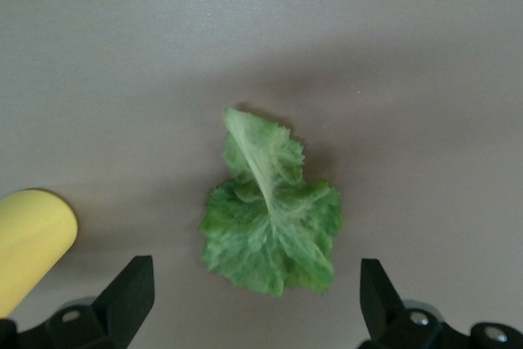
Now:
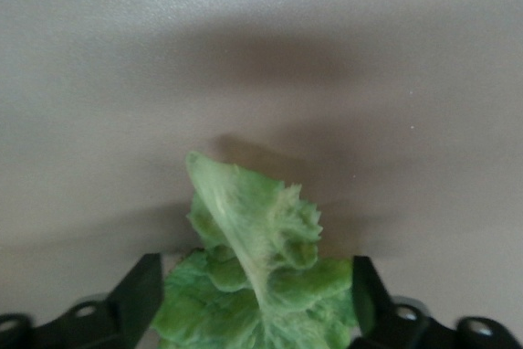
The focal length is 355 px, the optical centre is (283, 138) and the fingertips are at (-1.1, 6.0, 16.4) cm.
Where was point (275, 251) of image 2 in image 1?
[276, 171]
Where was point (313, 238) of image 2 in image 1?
[299, 163]
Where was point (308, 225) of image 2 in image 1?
[295, 154]
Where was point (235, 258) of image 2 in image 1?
[251, 178]
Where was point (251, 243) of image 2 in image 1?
[260, 163]
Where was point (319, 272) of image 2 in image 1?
[305, 189]
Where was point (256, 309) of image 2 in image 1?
[266, 214]
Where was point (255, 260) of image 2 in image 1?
[263, 175]
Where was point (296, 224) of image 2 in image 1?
[287, 153]
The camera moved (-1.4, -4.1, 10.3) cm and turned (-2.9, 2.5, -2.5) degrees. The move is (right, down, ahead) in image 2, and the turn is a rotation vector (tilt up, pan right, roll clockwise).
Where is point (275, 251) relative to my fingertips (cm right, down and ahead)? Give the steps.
Same point in image 1: (276, 171)
Lens distortion: small
With the camera's turn undone = (276, 171) rotated by (2.9, -2.5, 2.5) degrees = (259, 152)
Parallax in y = 152 − 251 = -99 px
Pixels from centre = 152 − 138 = 14 px
Depth = (focal length × move down − pixels from centre × move ahead) / parallax = (355 × (-4.1) − 14 × 10.3) / (-99) = (-1455.5 − 144.2) / (-99) = -1599.7 / (-99) = 16.2 cm
Right of the camera = (x − centre x) × depth / focal length = (275 − 283) × 16.2 / 355 = -0.4 cm
Down from the camera = (y − centre y) × depth / focal length = (251 − 138) × 16.2 / 355 = 5.2 cm
From the fingertips = (right, down, depth) − fingertips = (-0.4, 5.2, 16.2) − (-1.1, 6.0, 16.4) = (0.7, -0.8, -0.2) cm
Between the fingers? yes
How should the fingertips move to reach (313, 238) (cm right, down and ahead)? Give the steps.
Same point in image 1: (299, 163)
Lens distortion: small
With the camera's turn undone = (299, 163) rotated by (2.9, -2.5, 2.5) degrees = (283, 145)
Parallax in y = 145 − 238 = -93 px
Pixels from centre = 145 − 138 = 7 px
Depth = (focal length × move down − pixels from centre × move ahead) / parallax = (355 × (-4.1) − 7 × 10.3) / (-93) = (-1455.5 − 72.1) / (-93) = -1527.6 / (-93) = 16.4 cm
Right of the camera = (x − centre x) × depth / focal length = (313 − 283) × 16.4 / 355 = 1.4 cm
Down from the camera = (y − centre y) × depth / focal length = (238 − 138) × 16.4 / 355 = 4.6 cm
From the fingertips = (right, down, depth) − fingertips = (1.4, 4.6, 16.4) − (-1.1, 6.0, 16.4) = (2.5, -1.4, 0.0) cm
Between the fingers? maybe
